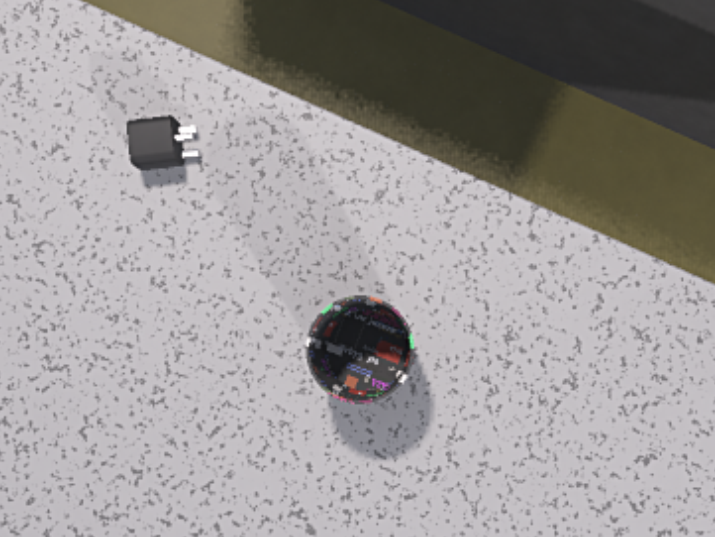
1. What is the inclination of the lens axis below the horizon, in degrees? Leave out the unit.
83
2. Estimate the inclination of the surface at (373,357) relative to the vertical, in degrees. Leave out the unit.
90
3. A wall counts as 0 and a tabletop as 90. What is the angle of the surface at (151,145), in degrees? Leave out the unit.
88
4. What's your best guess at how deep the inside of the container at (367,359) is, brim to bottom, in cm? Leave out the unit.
9
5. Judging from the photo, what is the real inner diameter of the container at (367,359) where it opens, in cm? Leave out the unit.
9
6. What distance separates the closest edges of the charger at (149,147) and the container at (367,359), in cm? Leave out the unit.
20
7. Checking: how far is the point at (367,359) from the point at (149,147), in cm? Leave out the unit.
28
